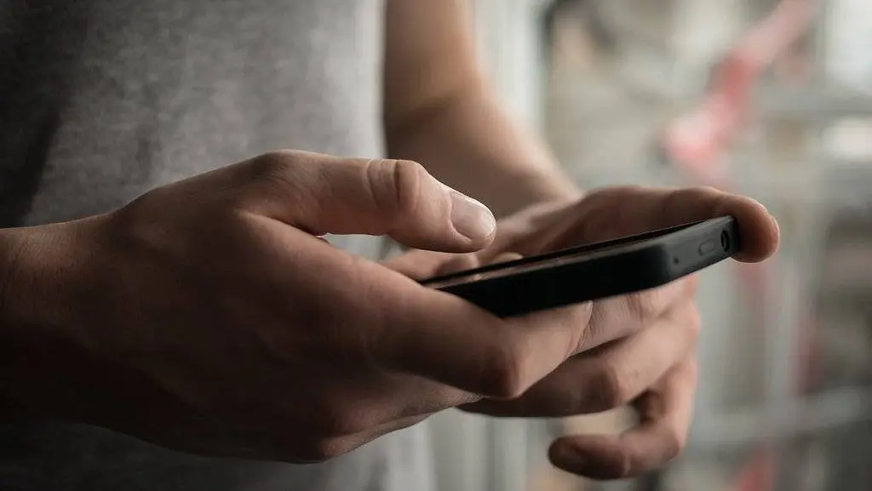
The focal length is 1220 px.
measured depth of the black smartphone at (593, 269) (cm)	33.0
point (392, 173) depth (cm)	35.6
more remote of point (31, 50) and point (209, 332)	point (31, 50)
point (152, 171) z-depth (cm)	47.9
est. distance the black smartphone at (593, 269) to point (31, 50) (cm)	24.2
